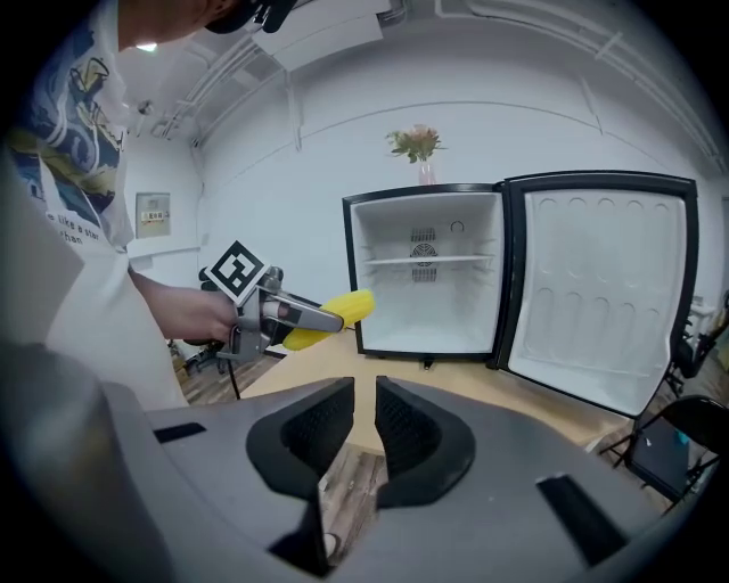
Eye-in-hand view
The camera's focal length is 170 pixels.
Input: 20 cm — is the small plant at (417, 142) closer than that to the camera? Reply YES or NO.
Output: NO
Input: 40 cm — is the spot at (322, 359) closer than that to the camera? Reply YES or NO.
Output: NO
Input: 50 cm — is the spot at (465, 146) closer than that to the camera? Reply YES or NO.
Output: NO
